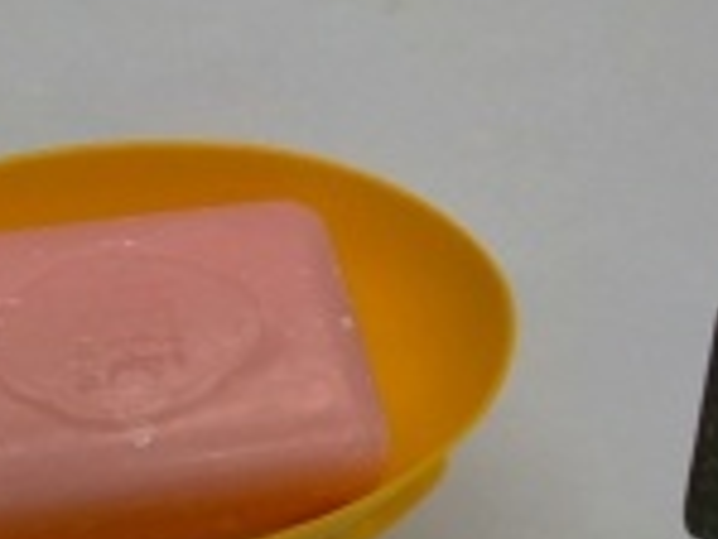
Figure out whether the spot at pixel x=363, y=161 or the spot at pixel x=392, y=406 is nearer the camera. Pretty sure it's the spot at pixel x=392, y=406.
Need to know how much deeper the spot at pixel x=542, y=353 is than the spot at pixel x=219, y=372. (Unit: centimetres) Estimated 8.2 cm.
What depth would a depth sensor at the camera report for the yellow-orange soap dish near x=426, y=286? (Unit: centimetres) Around 18.6 cm.
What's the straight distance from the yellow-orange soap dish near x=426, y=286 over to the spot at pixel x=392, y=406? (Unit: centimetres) 2.2 cm or so.
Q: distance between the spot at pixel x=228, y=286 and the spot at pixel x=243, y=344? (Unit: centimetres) It comes to 1.1 cm.
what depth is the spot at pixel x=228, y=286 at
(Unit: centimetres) Looks like 16.6 cm.
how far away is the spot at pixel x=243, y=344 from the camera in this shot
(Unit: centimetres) The spot at pixel x=243, y=344 sits about 16.1 cm away.
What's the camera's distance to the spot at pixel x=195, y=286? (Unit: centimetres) It's 16.5 cm away.
